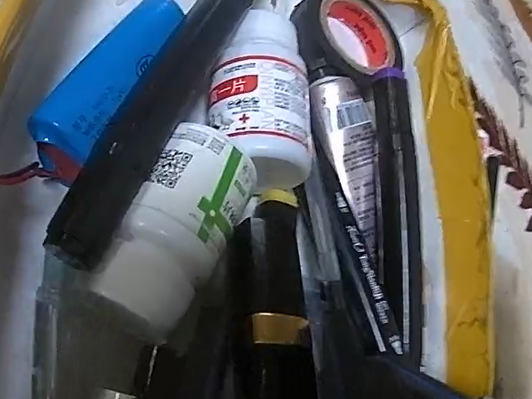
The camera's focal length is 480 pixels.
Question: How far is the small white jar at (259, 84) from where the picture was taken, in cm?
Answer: 14.6 centimeters

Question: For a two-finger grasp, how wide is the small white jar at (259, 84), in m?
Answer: 0.032 meters

